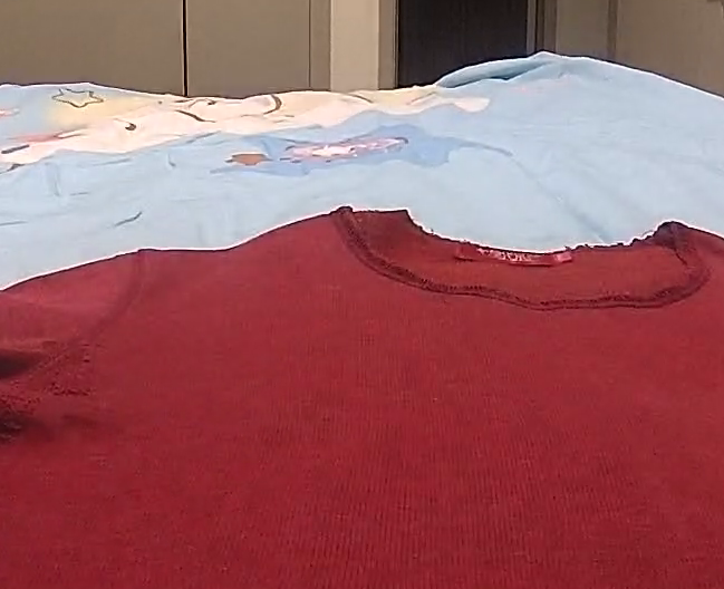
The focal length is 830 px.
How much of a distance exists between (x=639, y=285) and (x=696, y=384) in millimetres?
115

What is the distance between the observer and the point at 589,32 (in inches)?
147.81

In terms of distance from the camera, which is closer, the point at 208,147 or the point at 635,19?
the point at 208,147

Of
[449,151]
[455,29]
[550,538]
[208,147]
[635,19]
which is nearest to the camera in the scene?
[550,538]

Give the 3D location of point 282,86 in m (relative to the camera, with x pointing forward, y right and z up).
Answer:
(2.818, -0.270, 0.725)

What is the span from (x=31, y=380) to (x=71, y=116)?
1.265 m

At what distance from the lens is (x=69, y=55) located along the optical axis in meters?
2.740

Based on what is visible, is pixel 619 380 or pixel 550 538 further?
pixel 619 380

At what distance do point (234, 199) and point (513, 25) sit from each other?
4.139 metres

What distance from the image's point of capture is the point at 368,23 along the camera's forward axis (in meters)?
2.781

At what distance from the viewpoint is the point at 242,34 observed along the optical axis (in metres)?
2.757

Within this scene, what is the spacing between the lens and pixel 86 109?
1.433 meters

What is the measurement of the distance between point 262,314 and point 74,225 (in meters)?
0.254

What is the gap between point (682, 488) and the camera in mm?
188

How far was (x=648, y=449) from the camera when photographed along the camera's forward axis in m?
0.202

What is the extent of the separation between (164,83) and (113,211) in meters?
2.400

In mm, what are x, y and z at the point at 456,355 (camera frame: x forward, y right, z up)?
(269, 31, -19)

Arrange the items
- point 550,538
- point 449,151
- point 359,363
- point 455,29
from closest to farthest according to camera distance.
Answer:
point 550,538 < point 359,363 < point 449,151 < point 455,29

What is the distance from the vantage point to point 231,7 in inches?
107.41

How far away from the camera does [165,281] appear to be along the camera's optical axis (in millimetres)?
357

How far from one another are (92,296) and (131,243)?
0.384 feet

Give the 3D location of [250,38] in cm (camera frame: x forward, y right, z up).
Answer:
(276.5, -37.8, 89.1)
